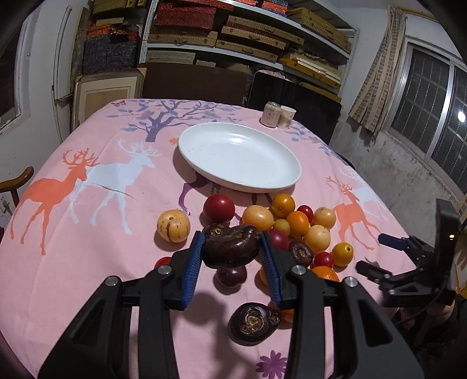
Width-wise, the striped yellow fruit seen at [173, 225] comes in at 0.038 m.
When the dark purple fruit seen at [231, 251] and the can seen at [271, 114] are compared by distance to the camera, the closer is the dark purple fruit.
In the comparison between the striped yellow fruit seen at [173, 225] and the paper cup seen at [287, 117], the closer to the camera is the striped yellow fruit.
